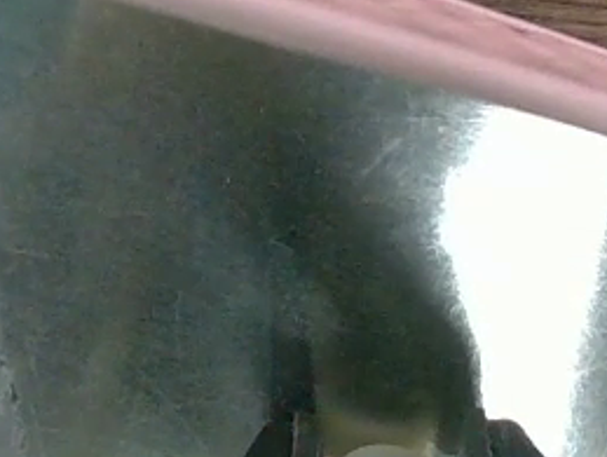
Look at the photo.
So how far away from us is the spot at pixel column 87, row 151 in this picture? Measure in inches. approx. 3.4in
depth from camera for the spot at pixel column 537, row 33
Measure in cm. approx. 8.9cm
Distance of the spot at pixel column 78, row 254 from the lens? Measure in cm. approx. 9.0cm
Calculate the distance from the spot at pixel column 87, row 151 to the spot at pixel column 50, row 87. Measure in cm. approx. 0.7cm
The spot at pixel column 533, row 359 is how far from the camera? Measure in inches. approx. 3.9in
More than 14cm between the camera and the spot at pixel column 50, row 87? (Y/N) N
